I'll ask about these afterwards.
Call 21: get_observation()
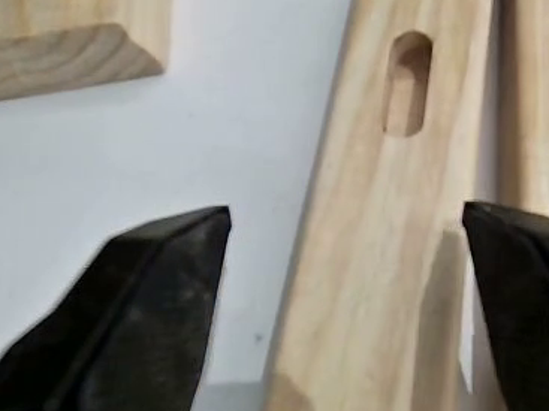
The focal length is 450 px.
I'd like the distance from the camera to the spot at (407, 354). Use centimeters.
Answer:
8.9cm
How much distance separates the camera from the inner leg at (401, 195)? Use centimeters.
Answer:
10.1cm
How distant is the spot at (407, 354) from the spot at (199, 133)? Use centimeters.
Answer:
9.0cm
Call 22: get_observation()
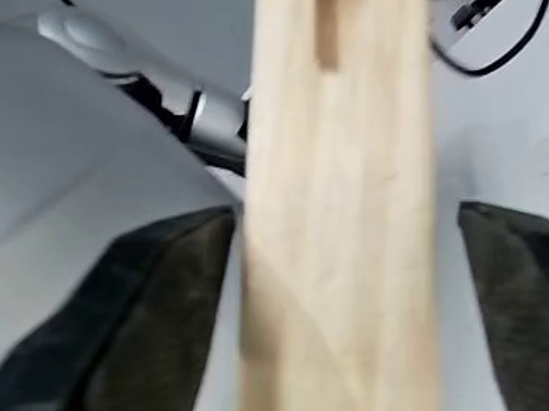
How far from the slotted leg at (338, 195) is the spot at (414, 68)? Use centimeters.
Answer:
3.2cm
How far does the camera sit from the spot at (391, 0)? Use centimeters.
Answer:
9.8cm
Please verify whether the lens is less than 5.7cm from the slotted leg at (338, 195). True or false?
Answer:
False
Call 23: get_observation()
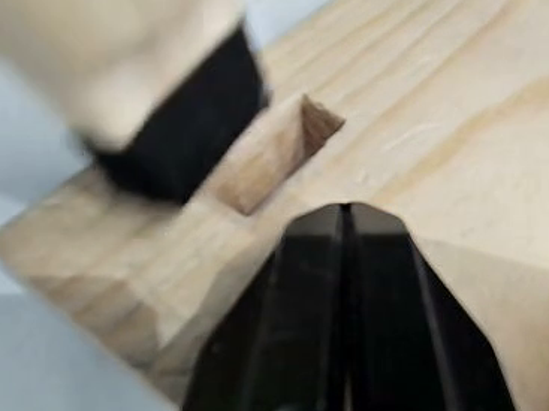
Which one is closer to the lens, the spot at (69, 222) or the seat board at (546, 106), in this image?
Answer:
The spot at (69, 222)
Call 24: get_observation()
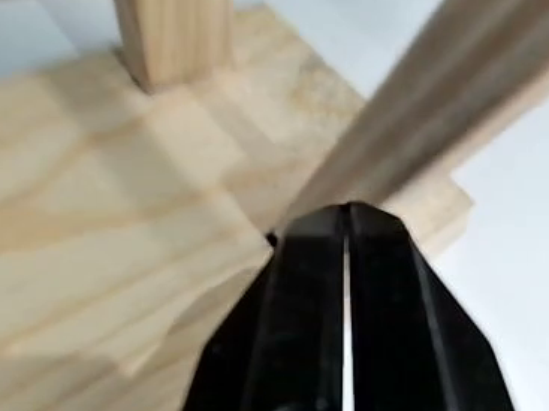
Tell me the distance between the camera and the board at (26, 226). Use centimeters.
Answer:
14.2cm
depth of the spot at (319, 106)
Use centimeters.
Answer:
17.8cm
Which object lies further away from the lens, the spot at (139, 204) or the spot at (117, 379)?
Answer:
The spot at (139, 204)
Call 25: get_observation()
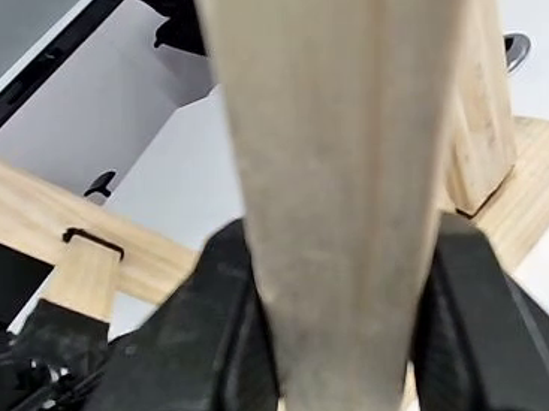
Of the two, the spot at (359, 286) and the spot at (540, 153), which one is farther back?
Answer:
The spot at (540, 153)
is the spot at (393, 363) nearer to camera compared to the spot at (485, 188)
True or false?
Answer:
True
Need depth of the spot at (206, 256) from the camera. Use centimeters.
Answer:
7.0cm
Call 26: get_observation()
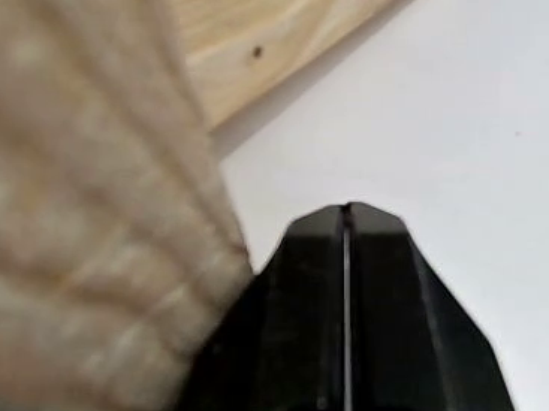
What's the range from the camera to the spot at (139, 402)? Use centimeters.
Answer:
7.1cm
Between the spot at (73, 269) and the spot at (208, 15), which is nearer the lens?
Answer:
The spot at (73, 269)
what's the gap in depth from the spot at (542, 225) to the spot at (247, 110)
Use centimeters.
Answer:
3.4cm
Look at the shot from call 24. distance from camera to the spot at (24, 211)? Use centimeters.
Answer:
14.5cm
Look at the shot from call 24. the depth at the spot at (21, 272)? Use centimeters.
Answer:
13.5cm
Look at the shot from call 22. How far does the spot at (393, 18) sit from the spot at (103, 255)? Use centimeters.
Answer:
7.5cm
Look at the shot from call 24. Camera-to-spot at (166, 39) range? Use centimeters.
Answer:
16.0cm
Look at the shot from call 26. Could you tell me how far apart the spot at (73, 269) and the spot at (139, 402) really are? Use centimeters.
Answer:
2.3cm
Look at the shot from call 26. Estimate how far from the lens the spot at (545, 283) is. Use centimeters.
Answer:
10.1cm
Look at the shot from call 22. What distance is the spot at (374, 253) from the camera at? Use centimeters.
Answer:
8.6cm
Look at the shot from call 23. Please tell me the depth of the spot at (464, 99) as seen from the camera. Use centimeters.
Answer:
12.0cm
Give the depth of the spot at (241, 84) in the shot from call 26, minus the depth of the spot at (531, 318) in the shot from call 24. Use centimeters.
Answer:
-2.7cm
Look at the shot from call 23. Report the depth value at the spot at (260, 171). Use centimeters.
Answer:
11.5cm
